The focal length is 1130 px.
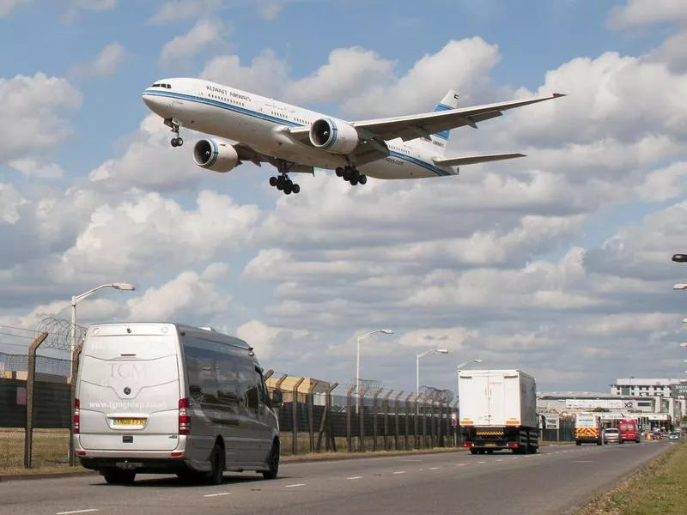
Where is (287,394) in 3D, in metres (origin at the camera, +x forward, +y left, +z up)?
(36.50, 1.81, -4.41)

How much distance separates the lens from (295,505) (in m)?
14.0

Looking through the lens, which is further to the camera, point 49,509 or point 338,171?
point 338,171

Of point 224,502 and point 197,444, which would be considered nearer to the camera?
point 224,502

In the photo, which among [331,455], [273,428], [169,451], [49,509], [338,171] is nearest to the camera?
[49,509]

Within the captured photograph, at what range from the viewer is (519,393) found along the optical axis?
40562 mm

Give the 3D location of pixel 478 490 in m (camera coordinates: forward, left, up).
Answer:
(18.14, -2.17, -3.73)

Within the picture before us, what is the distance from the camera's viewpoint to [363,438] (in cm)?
4241

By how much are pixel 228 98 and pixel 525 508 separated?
2615 cm

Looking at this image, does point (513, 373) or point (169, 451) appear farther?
point (513, 373)

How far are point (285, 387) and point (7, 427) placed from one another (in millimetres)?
45367

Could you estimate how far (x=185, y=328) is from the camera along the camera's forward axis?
16.9m

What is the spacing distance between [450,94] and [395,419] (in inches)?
874

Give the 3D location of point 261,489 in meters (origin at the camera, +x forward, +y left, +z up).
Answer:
(16.80, 1.22, -3.44)

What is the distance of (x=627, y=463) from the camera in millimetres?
33875

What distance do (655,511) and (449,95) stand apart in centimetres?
5002

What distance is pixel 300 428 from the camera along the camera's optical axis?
35812 millimetres

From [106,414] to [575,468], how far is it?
49.4 feet

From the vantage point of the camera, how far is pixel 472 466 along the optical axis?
28.0m

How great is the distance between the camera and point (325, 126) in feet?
133

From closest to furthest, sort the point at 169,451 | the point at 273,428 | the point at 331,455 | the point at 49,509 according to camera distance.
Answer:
the point at 49,509
the point at 169,451
the point at 273,428
the point at 331,455

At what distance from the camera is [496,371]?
4088 cm

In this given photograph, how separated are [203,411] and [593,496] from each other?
20.0ft
